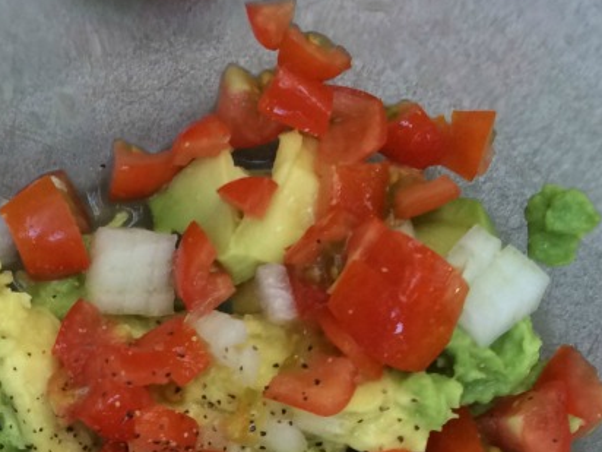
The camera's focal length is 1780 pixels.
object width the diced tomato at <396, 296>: 2.0 cm.
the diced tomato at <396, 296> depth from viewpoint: 28.0 cm.
